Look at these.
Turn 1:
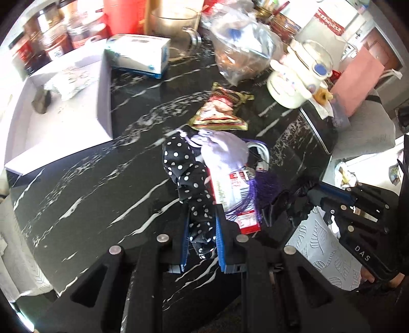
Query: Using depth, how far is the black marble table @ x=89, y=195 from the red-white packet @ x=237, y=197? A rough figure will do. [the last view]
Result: About 21 cm
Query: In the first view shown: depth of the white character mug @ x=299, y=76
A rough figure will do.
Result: About 21 cm
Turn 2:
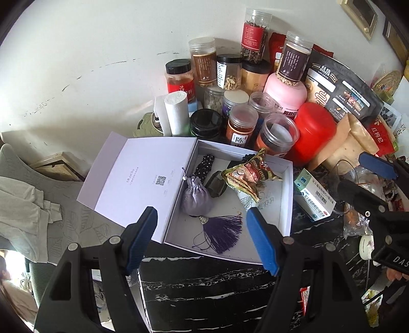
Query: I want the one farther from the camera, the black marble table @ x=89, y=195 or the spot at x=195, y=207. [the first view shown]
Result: The black marble table @ x=89, y=195
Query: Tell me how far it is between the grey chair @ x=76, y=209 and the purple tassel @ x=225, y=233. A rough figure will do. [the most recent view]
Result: About 70 cm
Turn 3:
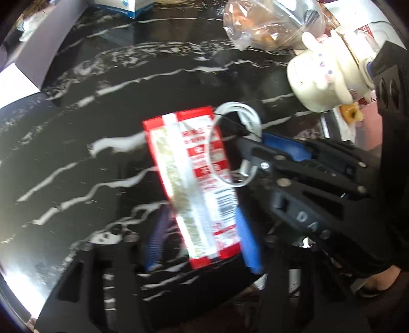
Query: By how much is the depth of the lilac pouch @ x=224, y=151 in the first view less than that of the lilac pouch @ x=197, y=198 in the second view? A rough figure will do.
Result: 9 cm
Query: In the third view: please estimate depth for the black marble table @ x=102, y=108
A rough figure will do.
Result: About 11 cm
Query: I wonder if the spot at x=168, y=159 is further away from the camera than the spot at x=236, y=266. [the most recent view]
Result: Nope
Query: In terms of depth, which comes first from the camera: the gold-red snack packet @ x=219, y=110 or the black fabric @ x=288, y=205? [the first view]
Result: The black fabric
